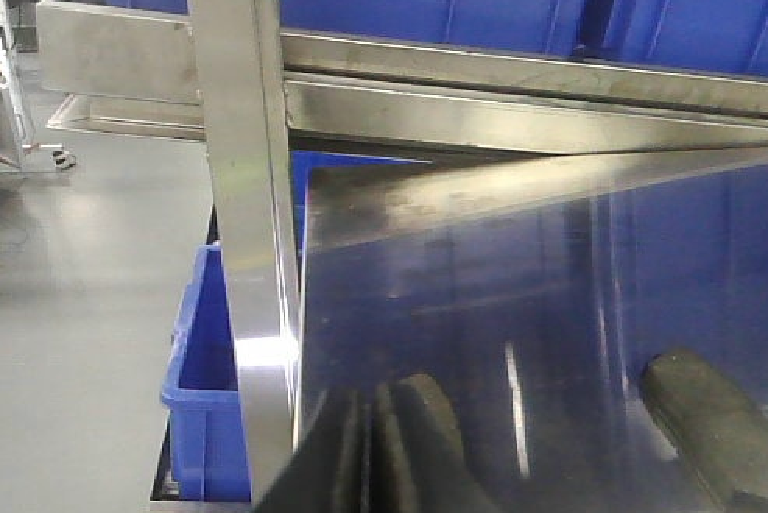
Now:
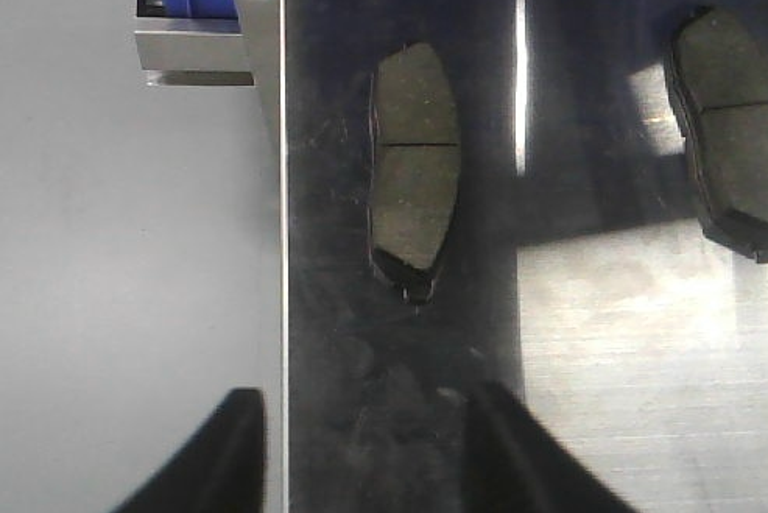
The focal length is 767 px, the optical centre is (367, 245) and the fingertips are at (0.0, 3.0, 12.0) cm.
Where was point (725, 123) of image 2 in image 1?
[706, 426]
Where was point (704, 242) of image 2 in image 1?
out of view
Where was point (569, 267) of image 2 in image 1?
out of view
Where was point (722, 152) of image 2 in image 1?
[710, 447]
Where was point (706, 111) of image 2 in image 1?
[686, 418]
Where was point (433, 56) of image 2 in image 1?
[433, 382]
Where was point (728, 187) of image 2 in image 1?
[725, 473]
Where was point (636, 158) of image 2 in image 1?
[634, 463]
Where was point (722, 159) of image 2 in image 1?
[712, 453]
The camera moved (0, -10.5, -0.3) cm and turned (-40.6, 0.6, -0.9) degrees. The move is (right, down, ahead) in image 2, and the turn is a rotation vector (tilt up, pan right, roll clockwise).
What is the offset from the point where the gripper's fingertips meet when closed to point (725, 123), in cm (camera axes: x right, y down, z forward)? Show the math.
Match in image 1: (706, 426)
Lens distortion: small
Without the rotation = (706, 426) rotated by (40.6, -0.6, 0.9) degrees = (729, -144)
Shift in y = -144 − 123 = -267 px
Pixels from centre = -144 − 245 = -389 px
Depth = (focal length × move down − pixels from centre × move ahead) ÷ shift = (767 × (-10.5) − (-389) × (-0.3)) ÷ (-267) = (-8053.5 − 116.7) ÷ (-267) = -8170.2 ÷ (-267) = 30.6 cm
Right of the camera ≈ 14.1 cm
Down from the camera ≈ -4.8 cm
Offset = (right, down, depth) − fingertips = (14.1, -4.8, 30.6) − (0.0, 3.0, 12.0) = (14.1, -7.8, 18.6) cm
Between the fingers? no
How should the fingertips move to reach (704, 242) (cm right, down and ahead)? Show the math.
Match in image 1: out of view, so can't triangulate
Depth ≈ 29.4 cm
Right of the camera = (x − centre x) × depth ÷ focal length = (704 − 367) × 29.4 ÷ 767 = 12.9 cm
Down from the camera = (y − centre y) × depth ÷ focal length = (242 − 245) × 29.4 ÷ 767 = -0.1 cm
Offset = (right, down, depth) − fingertips = (12.9, -0.1, 29.4) − (0.0, 3.0, 12.0) = (12.9, -3.1, 17.4) cm
Between the fingers? no
